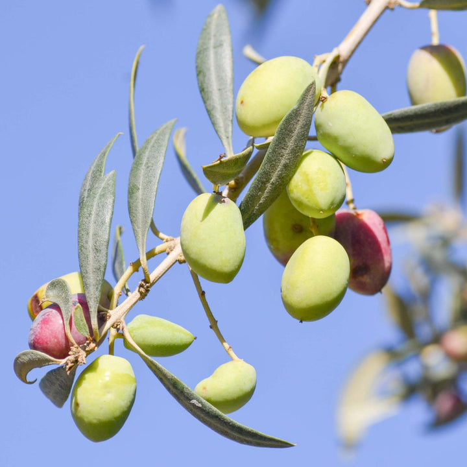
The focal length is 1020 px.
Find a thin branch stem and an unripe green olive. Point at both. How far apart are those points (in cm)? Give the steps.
Thin branch stem: pixel (211, 316), depth ~ 27.8 cm
Unripe green olive: pixel (213, 237), depth ~ 24.8 cm
Difference across the image ~ 2.1 cm
Depth difference = 27.8 - 24.8 = 3.0 cm
Straight-line distance = sqrt(difference across the image**2 + depth difference**2) = sqrt(2.1**2 + 3.0**2) = 3.7 cm
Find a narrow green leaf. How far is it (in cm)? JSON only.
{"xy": [96, 240], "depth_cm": 27.4}
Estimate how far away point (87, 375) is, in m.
0.257
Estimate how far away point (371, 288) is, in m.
0.315
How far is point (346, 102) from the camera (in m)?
0.268
